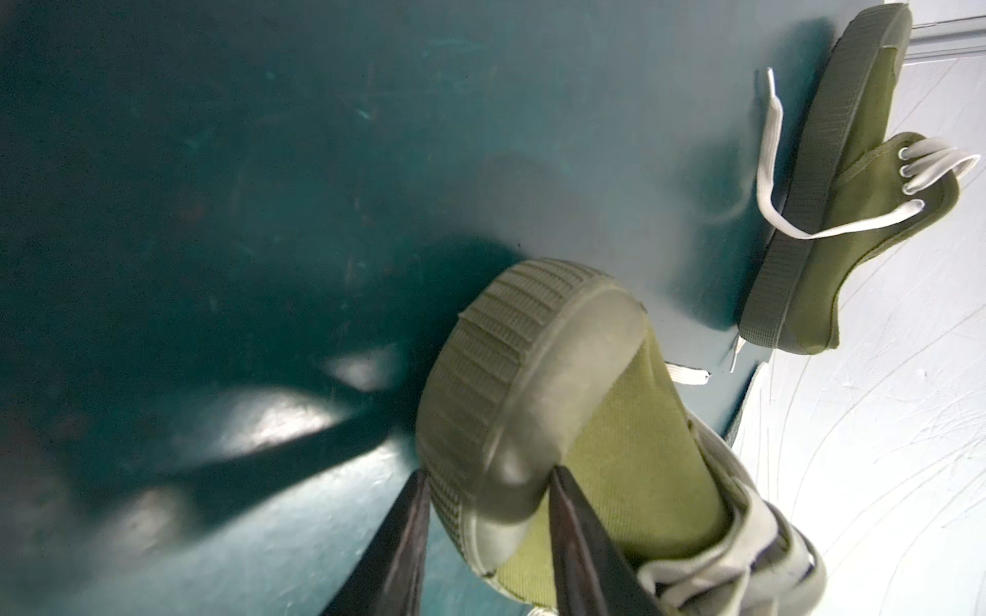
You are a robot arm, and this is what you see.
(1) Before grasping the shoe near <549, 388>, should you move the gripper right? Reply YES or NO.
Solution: YES
